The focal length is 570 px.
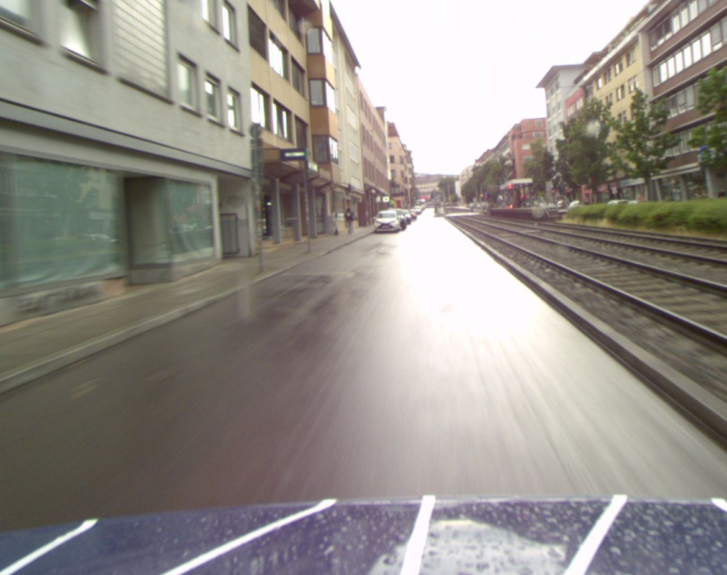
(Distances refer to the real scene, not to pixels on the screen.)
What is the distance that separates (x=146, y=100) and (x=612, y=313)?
407 inches

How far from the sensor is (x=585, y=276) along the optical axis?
459 inches

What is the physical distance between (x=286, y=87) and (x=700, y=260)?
1937 cm

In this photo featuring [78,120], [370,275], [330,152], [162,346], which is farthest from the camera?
[330,152]

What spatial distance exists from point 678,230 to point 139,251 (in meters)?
16.8

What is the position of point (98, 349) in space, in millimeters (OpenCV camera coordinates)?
(-3147, 692, 7487)

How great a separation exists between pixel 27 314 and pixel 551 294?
26.3ft

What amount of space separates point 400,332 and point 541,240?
14.9 m

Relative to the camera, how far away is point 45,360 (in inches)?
277

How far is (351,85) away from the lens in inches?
1815

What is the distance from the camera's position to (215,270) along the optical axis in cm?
1632

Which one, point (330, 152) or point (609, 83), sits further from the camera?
point (609, 83)

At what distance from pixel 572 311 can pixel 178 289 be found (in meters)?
9.05

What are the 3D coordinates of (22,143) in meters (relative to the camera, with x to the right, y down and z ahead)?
(-5.10, -2.23, 9.08)

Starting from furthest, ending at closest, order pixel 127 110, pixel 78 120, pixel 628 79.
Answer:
pixel 628 79, pixel 127 110, pixel 78 120

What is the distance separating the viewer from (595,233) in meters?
23.3

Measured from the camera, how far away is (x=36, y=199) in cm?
953

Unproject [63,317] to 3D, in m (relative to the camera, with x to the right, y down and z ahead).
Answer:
(-4.79, 0.40, 10.03)

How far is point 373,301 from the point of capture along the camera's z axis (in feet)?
34.7

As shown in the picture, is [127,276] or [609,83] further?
[609,83]

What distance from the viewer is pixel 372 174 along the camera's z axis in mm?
59535

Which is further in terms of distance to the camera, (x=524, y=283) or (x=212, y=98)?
(x=212, y=98)

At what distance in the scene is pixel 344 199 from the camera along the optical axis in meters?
40.4
